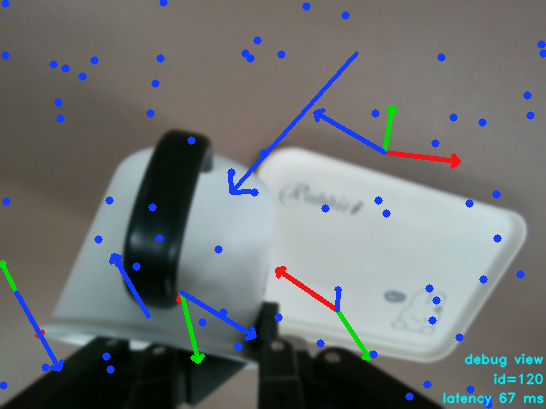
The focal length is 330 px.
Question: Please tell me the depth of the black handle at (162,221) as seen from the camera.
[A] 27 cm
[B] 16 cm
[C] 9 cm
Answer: C

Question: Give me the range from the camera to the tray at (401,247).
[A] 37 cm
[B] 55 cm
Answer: A

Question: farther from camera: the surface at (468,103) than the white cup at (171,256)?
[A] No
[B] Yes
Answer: B

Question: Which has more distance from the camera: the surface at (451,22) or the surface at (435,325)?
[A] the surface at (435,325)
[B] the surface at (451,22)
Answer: A

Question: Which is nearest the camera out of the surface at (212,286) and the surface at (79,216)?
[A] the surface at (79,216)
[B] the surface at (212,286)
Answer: B

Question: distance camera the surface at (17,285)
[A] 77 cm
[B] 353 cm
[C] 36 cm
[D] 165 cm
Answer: C

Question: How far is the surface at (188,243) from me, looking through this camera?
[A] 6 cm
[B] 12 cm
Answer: B

